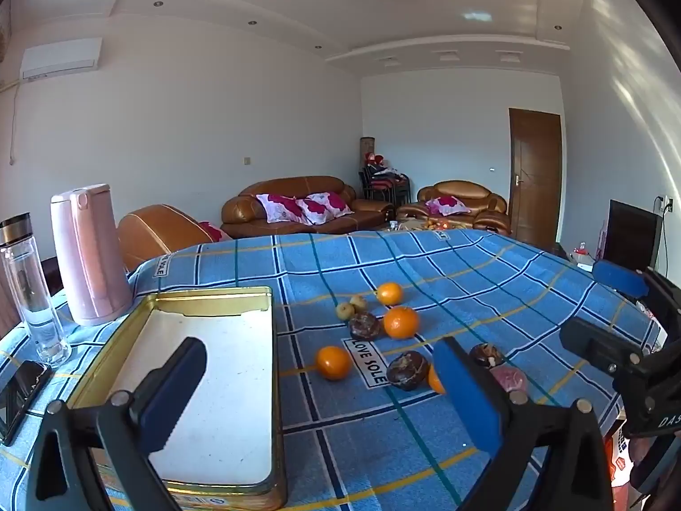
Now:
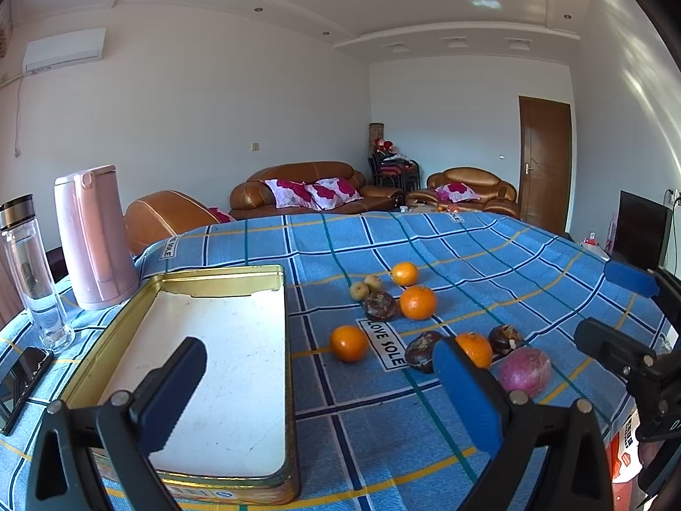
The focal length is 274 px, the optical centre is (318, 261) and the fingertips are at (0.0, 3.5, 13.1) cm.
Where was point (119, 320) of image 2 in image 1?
[116, 338]
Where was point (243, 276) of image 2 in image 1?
[233, 296]
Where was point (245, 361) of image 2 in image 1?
[235, 379]
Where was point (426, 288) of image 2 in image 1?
[408, 308]
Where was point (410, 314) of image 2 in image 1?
[393, 334]
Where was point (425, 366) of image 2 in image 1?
[405, 384]
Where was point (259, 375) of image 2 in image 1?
[248, 391]
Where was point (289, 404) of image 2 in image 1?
[276, 419]
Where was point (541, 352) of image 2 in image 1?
[517, 370]
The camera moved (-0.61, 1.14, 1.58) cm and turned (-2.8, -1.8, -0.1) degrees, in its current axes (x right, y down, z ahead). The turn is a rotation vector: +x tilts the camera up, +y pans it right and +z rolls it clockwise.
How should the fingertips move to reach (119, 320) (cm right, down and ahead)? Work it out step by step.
Match in image 1: (116, 338)
Lens distortion: too large to triangulate
Depth ≈ 24.5 cm
Right of the camera ≈ -22.6 cm
Down from the camera ≈ 6.7 cm
From the fingertips = (right, down, depth) - fingertips = (-22.6, 6.7, 24.5) - (0.0, 3.5, 13.1) = (-22.6, 3.2, 11.4) cm
Between the fingers? no
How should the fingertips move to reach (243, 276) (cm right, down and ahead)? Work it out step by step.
Match in image 1: (233, 296)
Lens distortion: small
With the camera's turn undone = (233, 296) rotated by (2.8, 1.8, 0.1) degrees = (243, 282)
Parallax in y = 282 - 276 = 6 px, too small to triangulate
Depth ≈ 36.8 cm
Right of the camera ≈ -10.4 cm
Down from the camera ≈ 2.0 cm
From the fingertips = (right, down, depth) - fingertips = (-10.4, 2.0, 36.8) - (0.0, 3.5, 13.1) = (-10.4, -1.5, 23.7) cm
Between the fingers? no
